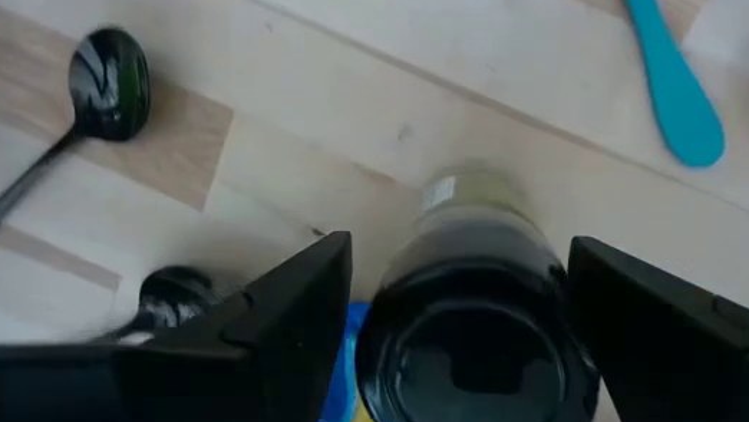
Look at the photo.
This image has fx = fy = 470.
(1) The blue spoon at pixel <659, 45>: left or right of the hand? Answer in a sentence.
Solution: For alignment with the blue spoon at pixel <659, 45>, the direction of travel is right.
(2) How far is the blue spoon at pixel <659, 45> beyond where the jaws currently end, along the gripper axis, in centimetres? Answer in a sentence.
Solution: The forward offset of the blue spoon at pixel <659, 45> from the gripper's fingertips along the approach axis is 7.4 centimetres.
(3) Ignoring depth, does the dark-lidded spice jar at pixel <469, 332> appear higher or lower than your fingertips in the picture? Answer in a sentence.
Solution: The dark-lidded spice jar at pixel <469, 332> is lower in the picture.
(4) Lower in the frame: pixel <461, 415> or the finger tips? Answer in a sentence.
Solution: In the frame, pixel <461, 415> appears lower than the finger tips.
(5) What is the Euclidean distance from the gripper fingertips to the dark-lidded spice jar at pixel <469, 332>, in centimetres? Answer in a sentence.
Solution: The Euclidean distance from the gripper fingertips to the dark-lidded spice jar at pixel <469, 332> is 3.0 centimetres.
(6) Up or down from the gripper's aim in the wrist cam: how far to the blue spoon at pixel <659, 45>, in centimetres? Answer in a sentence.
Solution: Looking through the wrist camera, the vertical separation between the gripper's forward line and the blue spoon at pixel <659, 45> is 4.1 centimetres up.
